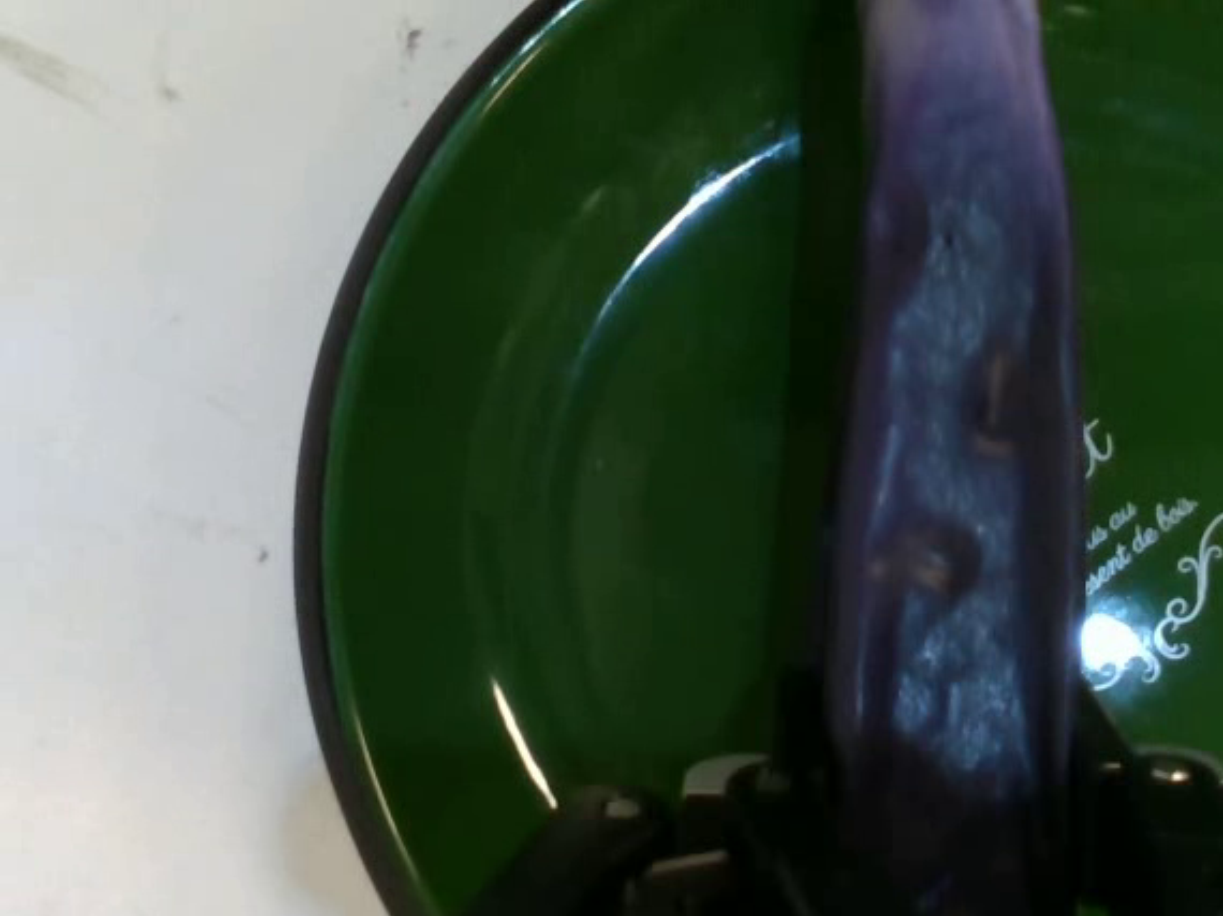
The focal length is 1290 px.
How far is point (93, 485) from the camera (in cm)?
23.3
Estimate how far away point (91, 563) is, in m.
0.231
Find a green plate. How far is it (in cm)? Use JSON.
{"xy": [580, 511], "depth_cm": 22.0}
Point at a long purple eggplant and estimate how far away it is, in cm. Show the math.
Location: (960, 488)
Edge pixels: (844, 455), (1082, 466)
Span in pixels = sqrt((1082 - 844)^2 + (466 - 455)^2) = 238 px
Actual span ≈ 2.9 cm
Distance = focal length * actual span / span in pixels = 1290 * 2.9 / 238 = 15.7 cm
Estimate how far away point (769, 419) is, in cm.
22.3
